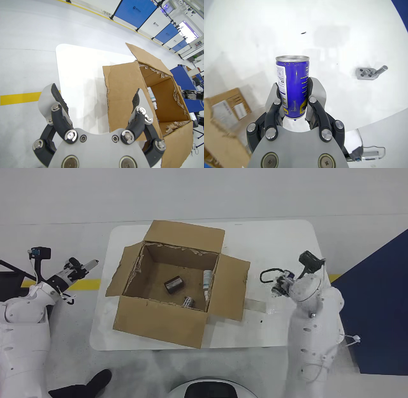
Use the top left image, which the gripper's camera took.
- Report the depth value at the white table near (76, 63).
A) 33 cm
B) 21 cm
C) 79 cm
D) 51 cm
- A
- Let me know the depth of the box near (121, 89).
A) 23 cm
B) 36 cm
- A
- Could you work out the distance between the white table near (76, 63) and the point at (117, 39)?
A) 225 cm
B) 127 cm
- A
- Judging from the image, how far is the box near (121, 89) from the point at (115, 18)?
A) 591 cm
B) 201 cm
C) 345 cm
D) 118 cm
- C
- whats closer to the camera the point at (92, 47) or the point at (163, 46)
A) the point at (92, 47)
B) the point at (163, 46)
- A
- is the point at (107, 23) more distant from the lens than the point at (115, 18)
A) No
B) Yes
- A
